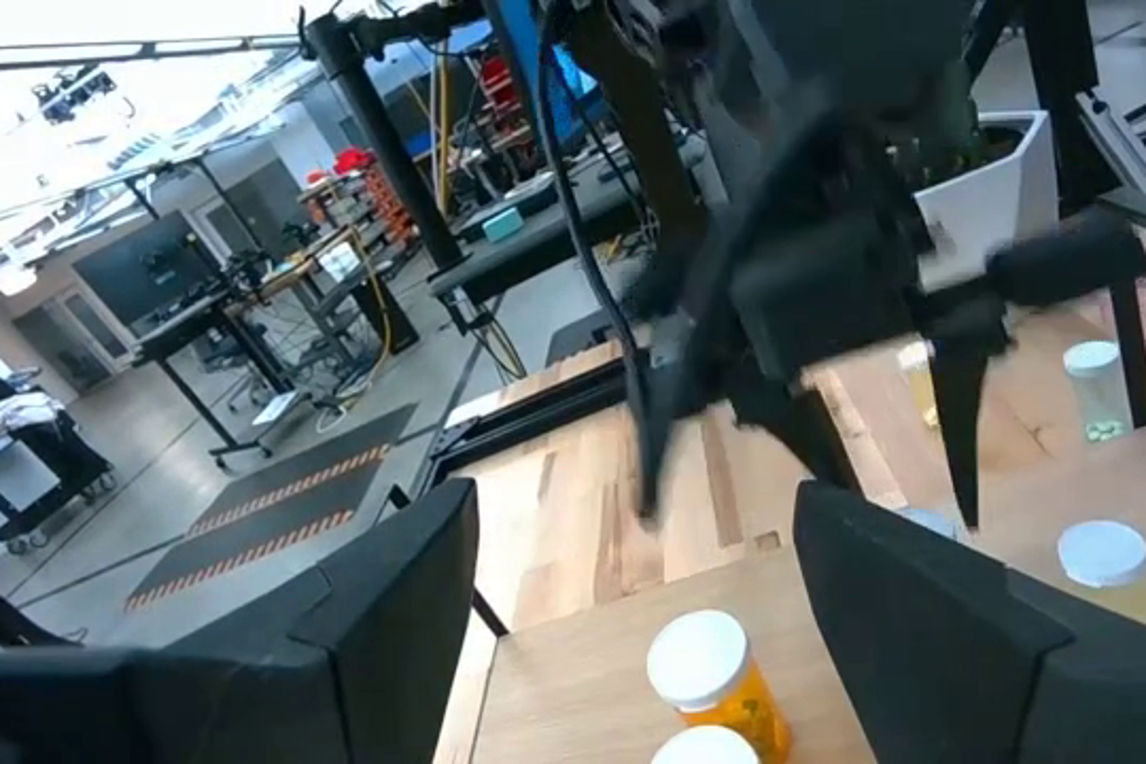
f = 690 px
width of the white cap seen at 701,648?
Roughly 1.8 inches
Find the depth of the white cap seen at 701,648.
Roughly 11.5 inches
